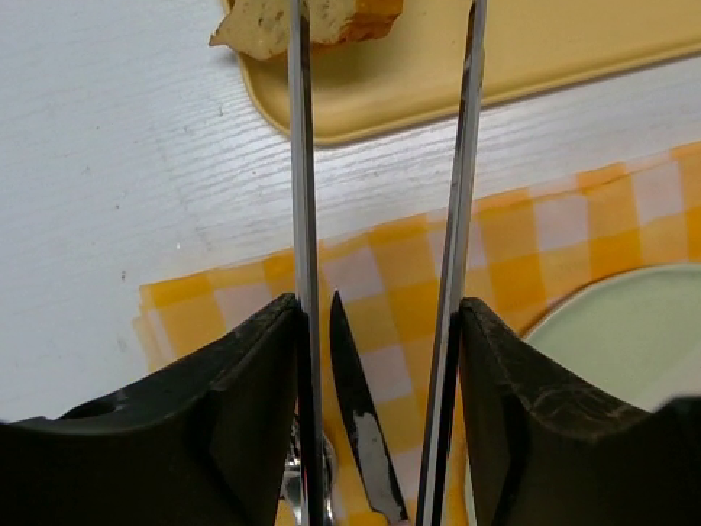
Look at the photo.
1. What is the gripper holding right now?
Nothing that can be seen
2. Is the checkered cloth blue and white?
No, the checkered cloth is yellow-orange and white.
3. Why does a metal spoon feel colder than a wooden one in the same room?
Metal conducts heat away from your hand faster than wood does.
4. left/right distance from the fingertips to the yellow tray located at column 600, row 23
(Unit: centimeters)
right 10.1
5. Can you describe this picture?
A robot gripper is open above a white wooden surface with a piece of bread on a yellow tray, and a knife, another piece of shiny metal cutlery and a pale green plate on a checkered cloth.
